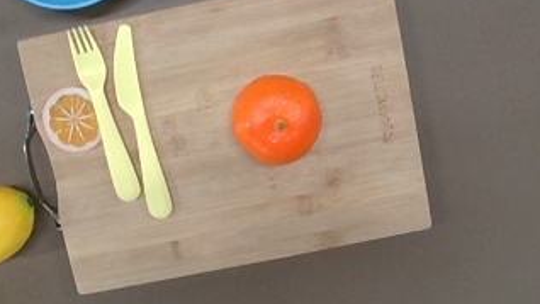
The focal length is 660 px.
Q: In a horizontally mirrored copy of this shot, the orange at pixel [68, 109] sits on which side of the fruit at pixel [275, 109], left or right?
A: right
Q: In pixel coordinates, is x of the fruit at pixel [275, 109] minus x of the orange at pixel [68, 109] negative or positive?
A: positive
